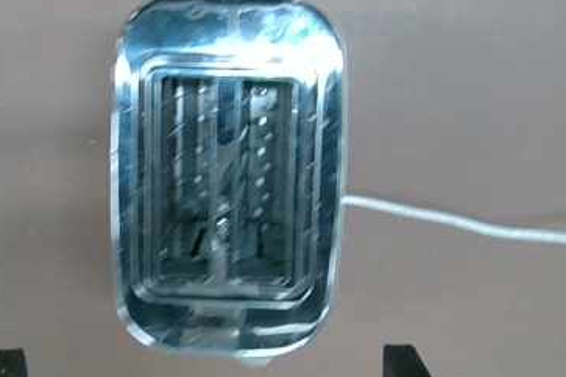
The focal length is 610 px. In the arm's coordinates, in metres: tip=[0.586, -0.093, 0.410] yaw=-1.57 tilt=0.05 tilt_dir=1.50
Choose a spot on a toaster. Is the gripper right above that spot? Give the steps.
Toaster: pixel (229, 170)
Spot straight below the gripper: (245, 185)
Gap right in the image ~ -0.010 m
Gap up in the image ~ 0.011 m
Image right, in the arm's axes = (cos(yaw), sin(yaw)) = (cos(-1.57), sin(-1.57)) = (0.001, -1.000)
Image up, in the arm's axes = (-sin(yaw), cos(yaw)) = (1.000, 0.001)
Move = gap right * image right + gap up * image up = -0.010 * (0.001, -1.000) + 0.011 * (1.000, 0.001) = (0.011, 0.010) m
Target = tip + move = (0.586, -0.093) + (0.011, 0.010) = (0.597, -0.083) m
Length of the move = sqrt(0.011**2 + 0.010**2) = 0.015 m
Lined up (within 0.02 m)? 0.015 < 0.02, so yes
